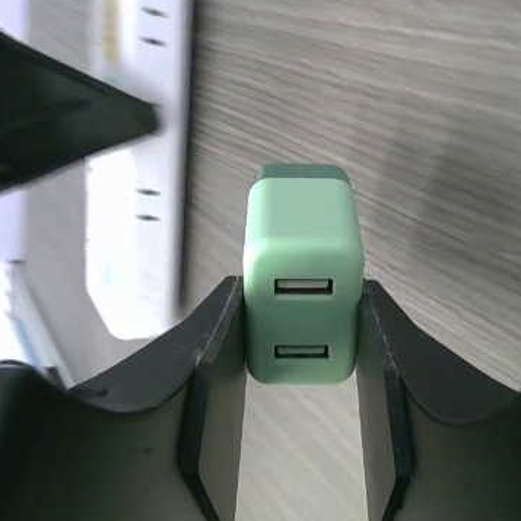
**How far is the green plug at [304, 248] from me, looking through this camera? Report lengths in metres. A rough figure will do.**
The distance between the lens and the green plug at [304, 248] is 0.12 metres.

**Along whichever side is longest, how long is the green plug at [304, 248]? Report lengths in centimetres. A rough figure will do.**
Measured along its longest side, the green plug at [304, 248] is about 5 centimetres.

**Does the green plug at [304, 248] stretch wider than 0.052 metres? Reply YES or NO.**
NO

